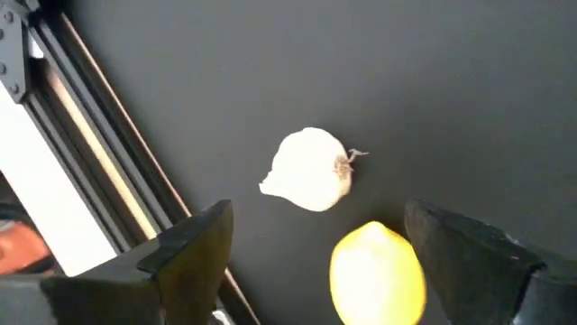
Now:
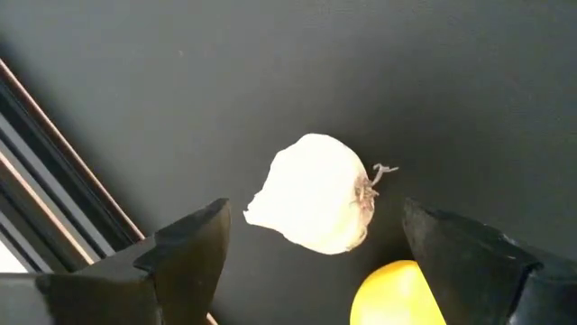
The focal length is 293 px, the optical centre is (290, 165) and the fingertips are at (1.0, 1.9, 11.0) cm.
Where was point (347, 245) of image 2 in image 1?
[329, 203]
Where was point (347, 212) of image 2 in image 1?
[330, 181]
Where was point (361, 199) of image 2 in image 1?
[338, 171]
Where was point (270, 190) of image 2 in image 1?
[279, 170]
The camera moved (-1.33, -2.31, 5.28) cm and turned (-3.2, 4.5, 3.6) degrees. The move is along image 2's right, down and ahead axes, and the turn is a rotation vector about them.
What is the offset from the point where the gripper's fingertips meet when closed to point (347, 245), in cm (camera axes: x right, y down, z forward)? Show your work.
Match in image 1: (329, 203)
Lens distortion: small
With the camera's turn undone = (329, 203) rotated by (3.2, -4.5, -3.6) degrees = (307, 184)
Disparity in y = 184 - 245 = -61 px
Pixels from centre = 184 - 165 = 19 px
Depth = (focal length * move down - pixels from centre * move ahead) / disparity = (293 * (-2.31) - 19 * 5.28) / (-61) = (-676.83 - 100.32) / (-61) = -777.15 / (-61) = 12.7 cm
Right of the camera = (x - centre x) * depth / focal length = (347 - 290) * 12.7 / 293 = 2.5 cm
Down from the camera = (y - centre y) * depth / focal length = (245 - 165) * 12.7 / 293 = 3.5 cm
From the fingertips = (right, down, depth) - fingertips = (2.5, 3.5, 12.7) - (1.0, 1.9, 11.0) = (1.5, 1.6, 1.7) cm
Would the fingertips close on that exact spot? no
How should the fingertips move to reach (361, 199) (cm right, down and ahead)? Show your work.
Match in image 1: (338, 171)
Lens distortion: small
With the camera's turn undone = (338, 171) rotated by (3.2, -4.5, -3.6) degrees = (314, 152)
Disparity in x = 314 - 361 = -47 px
Pixels from centre = 314 - 290 = 24 px
Depth = (focal length * move right - pixels from centre * move ahead) / disparity = (293 * (-1.33) - 24 * 5.28) / (-47) = (-389.69 - 126.72) / (-47) = -516.41 / (-47) = 11.0 cm
Right of the camera = (x - centre x) * depth / focal length = (361 - 290) * 11.0 / 293 = 2.7 cm
Down from the camera = (y - centre y) * depth / focal length = (199 - 165) * 11.0 / 293 = 1.3 cm
From the fingertips = (right, down, depth) - fingertips = (2.7, 1.3, 11.0) - (1.0, 1.9, 11.0) = (1.7, -0.6, 0.0) cm
Would the fingertips close on that exact spot? yes
